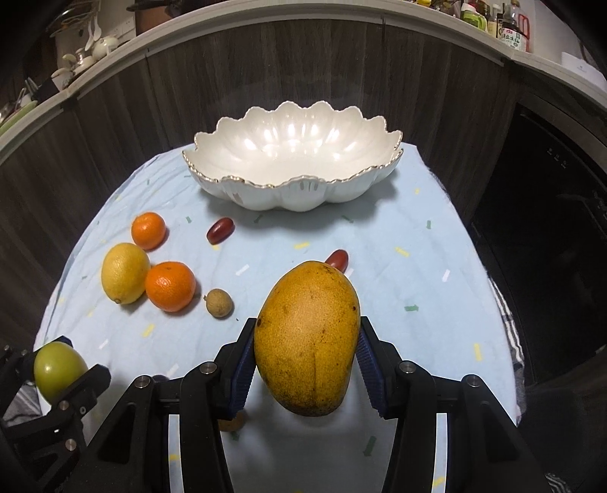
Question: To put the yellow-brown oval fruit at (308, 321) where the light blue cloth at (408, 244) is, should it go right or left in the photo? Format: JSON
Answer: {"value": "right"}

Question: In comparison to the white scalloped bowl at (294, 158), how is the light blue cloth at (408, 244) placed relative to the camera: farther or closer? Format: JSON
Answer: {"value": "closer"}

Question: Against the white scalloped bowl at (294, 158), is the light blue cloth at (408, 244) positioned right or left in this shot? Format: JSON
Answer: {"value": "right"}

Question: Is the yellow-brown oval fruit at (308, 321) broader than 3 cm? Format: JSON
Answer: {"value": true}

